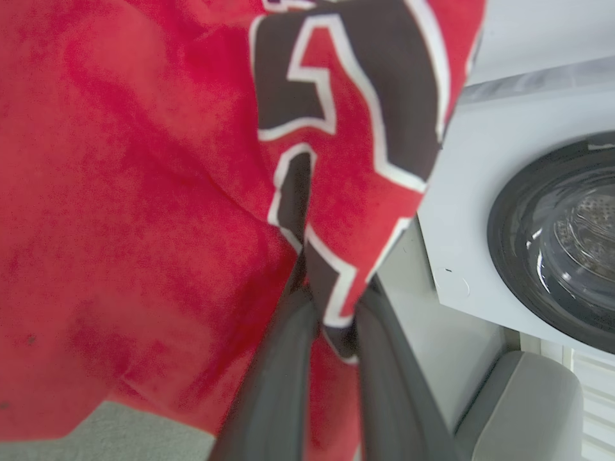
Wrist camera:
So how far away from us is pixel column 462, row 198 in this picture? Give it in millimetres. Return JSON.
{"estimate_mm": 634}

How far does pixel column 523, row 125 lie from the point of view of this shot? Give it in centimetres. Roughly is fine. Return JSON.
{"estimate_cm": 51}

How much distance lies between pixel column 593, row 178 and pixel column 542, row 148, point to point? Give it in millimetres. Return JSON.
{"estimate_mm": 96}

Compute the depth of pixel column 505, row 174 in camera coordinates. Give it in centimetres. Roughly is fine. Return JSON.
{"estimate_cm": 57}

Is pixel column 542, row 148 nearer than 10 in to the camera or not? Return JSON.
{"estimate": false}

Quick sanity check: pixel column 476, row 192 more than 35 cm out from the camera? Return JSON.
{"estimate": true}

